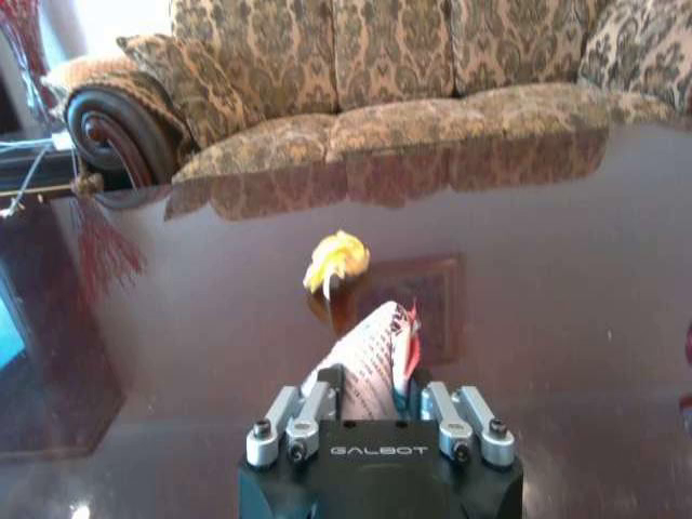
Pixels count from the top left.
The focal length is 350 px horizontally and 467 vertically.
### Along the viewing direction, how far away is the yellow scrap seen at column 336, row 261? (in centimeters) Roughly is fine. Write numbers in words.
Thirty-six centimetres.

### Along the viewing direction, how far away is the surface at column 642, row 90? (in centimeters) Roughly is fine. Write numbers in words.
One hundred nineteen centimetres.

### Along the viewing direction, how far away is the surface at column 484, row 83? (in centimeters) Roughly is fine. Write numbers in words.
One hundred fifty-eight centimetres.

